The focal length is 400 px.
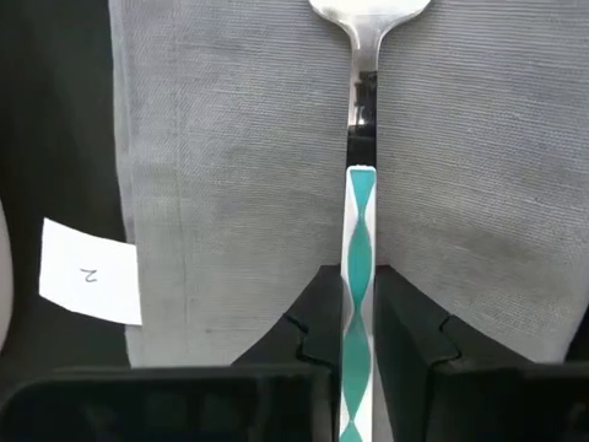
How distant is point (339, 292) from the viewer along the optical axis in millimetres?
87

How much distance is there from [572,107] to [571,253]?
0.032 m

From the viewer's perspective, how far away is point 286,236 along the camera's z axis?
0.107 metres

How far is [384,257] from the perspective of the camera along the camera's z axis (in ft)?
0.328

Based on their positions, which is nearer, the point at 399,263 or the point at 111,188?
the point at 399,263

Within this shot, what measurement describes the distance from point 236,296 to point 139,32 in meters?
0.075

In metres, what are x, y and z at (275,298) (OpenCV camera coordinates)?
(-0.005, 0.022, 0.116)

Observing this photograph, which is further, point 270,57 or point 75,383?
point 270,57

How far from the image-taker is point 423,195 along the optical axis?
9.1cm

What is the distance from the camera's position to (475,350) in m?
0.061

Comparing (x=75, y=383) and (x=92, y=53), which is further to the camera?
(x=92, y=53)

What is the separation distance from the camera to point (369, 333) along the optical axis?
104 millimetres

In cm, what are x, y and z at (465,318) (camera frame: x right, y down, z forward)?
(4.4, 2.5, 9.8)

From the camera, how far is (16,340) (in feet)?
0.612

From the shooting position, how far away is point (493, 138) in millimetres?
82

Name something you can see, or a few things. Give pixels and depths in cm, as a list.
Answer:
- white tag [88,270]: 12.7 cm
- napkin [231,186]: 10.7 cm

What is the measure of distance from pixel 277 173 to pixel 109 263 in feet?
0.202

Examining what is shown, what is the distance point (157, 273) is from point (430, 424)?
8.7cm
